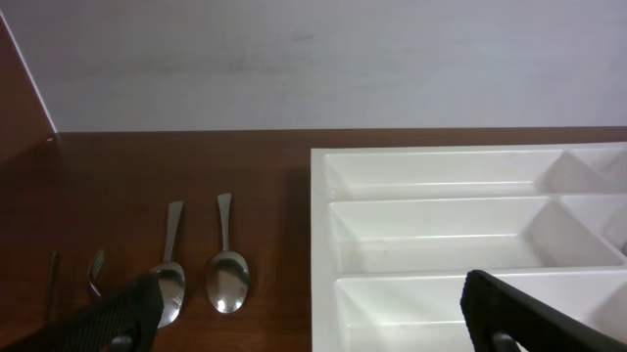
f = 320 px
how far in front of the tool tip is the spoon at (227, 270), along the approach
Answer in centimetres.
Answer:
16.1 centimetres
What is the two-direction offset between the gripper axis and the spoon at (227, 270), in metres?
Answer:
left 0.083 metres, down 0.141 metres
